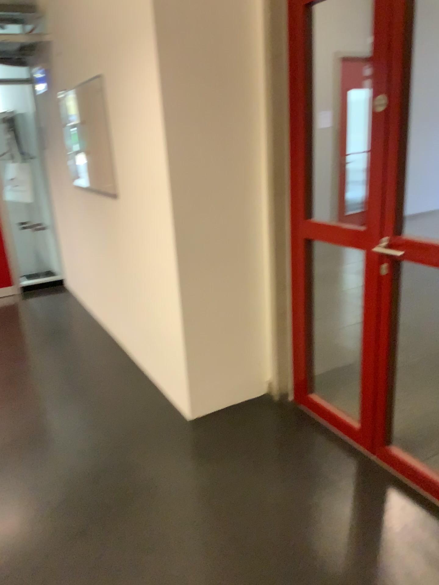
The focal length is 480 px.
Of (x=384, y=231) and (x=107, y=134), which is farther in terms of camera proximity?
(x=107, y=134)

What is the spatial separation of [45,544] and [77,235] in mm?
2487

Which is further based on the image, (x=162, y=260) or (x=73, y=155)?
(x=73, y=155)

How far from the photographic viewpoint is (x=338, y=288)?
3031mm

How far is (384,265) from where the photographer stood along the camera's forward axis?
199 cm

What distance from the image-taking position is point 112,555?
6.18 ft

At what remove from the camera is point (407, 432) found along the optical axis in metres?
2.52

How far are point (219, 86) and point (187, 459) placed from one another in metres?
1.86

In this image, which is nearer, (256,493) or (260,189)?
(256,493)

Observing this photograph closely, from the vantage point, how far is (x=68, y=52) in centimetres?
320

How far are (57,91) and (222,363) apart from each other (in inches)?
96.0

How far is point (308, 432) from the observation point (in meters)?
2.60

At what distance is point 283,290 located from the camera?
103 inches

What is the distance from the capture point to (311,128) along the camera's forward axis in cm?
271

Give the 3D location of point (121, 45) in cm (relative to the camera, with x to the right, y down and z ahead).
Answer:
(-48, -118, 236)

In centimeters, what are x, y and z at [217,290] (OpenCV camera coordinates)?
(-1, 2, 263)

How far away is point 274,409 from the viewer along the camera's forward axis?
111 inches

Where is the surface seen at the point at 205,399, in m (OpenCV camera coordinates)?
(-0.07, 0.66, 2.79)

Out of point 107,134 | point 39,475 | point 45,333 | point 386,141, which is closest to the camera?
point 386,141

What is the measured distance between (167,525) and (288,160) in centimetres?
174

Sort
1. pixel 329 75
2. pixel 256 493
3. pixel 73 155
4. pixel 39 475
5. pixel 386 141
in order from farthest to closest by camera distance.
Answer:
pixel 73 155 > pixel 329 75 > pixel 39 475 > pixel 256 493 > pixel 386 141

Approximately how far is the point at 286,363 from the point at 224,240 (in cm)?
79

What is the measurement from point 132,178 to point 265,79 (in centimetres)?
84
